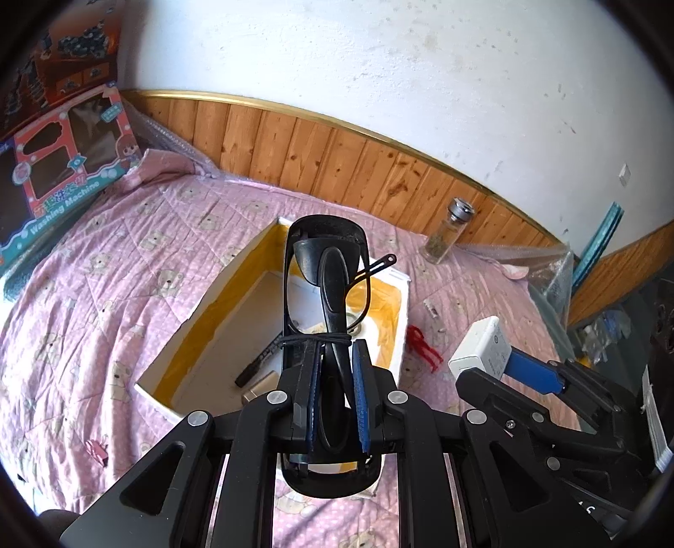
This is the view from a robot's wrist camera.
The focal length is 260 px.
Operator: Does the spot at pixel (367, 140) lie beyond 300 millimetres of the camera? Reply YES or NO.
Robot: YES.
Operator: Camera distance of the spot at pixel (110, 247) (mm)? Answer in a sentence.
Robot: The depth of the spot at pixel (110, 247) is 360 millimetres.
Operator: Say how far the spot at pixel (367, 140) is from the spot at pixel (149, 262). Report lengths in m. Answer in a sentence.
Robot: The estimated distance from the spot at pixel (149, 262) to the spot at pixel (367, 140) is 0.562 metres.
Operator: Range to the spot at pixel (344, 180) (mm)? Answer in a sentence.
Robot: The spot at pixel (344, 180) has a depth from the camera of 670 millimetres.
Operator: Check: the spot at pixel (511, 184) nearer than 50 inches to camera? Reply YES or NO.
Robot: YES.
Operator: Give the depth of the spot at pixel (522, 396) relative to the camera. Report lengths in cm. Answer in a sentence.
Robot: The camera sees the spot at pixel (522, 396) at a depth of 9.0 centimetres.
